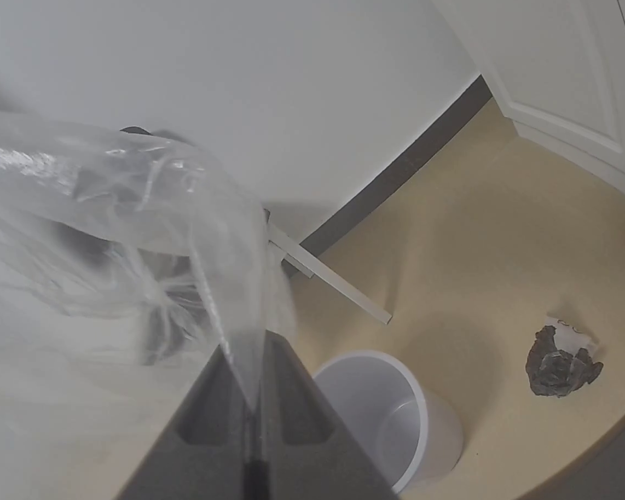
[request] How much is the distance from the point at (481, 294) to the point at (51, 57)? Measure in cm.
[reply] roughly 128.4 centimetres
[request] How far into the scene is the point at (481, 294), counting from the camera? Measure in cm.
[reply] roughly 58.5 centimetres
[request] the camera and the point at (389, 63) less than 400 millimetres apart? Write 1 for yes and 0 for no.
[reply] 0
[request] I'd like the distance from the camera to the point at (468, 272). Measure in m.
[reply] roughly 0.631 metres
